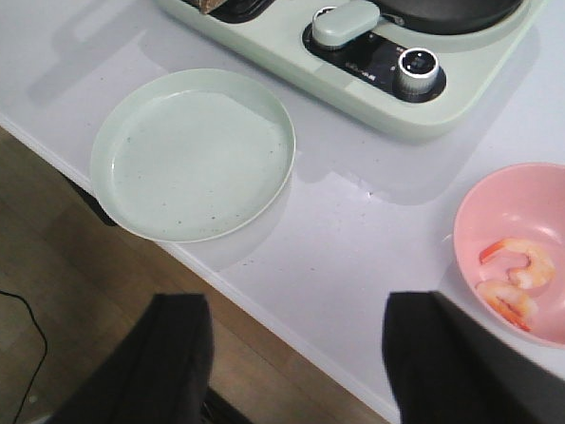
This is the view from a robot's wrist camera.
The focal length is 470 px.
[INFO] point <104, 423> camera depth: 7.2 cm
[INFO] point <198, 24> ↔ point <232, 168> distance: 15.6 cm
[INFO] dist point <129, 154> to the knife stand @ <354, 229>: Not found
